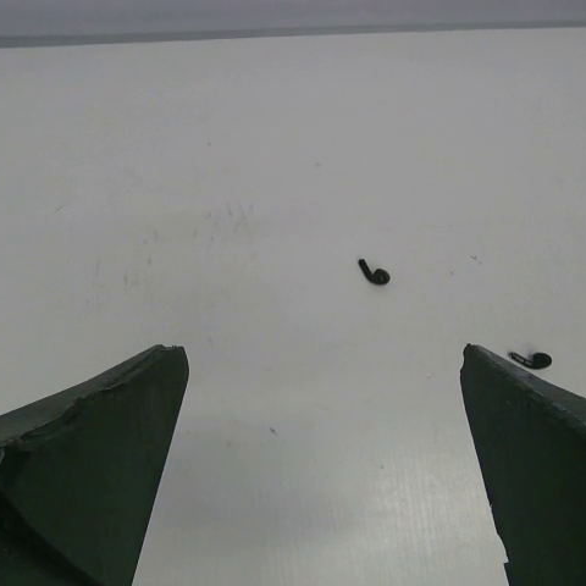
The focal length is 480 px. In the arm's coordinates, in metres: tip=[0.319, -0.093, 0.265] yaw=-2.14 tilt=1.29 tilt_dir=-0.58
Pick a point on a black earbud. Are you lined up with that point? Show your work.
Black earbud: at (380, 277)
Spot straight below the gripper: (304, 447)
Error right in the image ~ 0.063 m
Error up in the image ~ 0.144 m
Image right, in the arm's axes = (cos(yaw), sin(yaw)) = (cos(-2.14), sin(-2.14)) = (-0.539, -0.842)
Image up, in the arm's axes = (-sin(yaw), cos(yaw)) = (0.842, -0.539)
Move = error right * image right + error up * image up = 0.063 * (-0.539, -0.842) + 0.144 * (0.842, -0.539) = (0.087, -0.131) m
Target = tip + move = (0.319, -0.093) + (0.087, -0.131) = (0.406, -0.224) m
Length of the move = sqrt(0.087**2 + (-0.131)**2) = 0.157 m
Lined up (within 0.02 m)? 0.157 >= 0.02, so no
